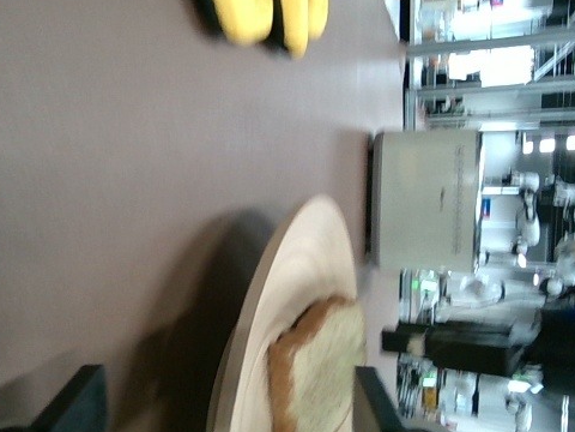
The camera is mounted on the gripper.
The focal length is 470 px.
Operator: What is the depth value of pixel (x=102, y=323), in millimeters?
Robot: 175
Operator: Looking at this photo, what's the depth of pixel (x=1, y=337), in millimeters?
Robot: 132
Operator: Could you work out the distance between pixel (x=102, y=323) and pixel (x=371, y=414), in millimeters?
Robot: 109
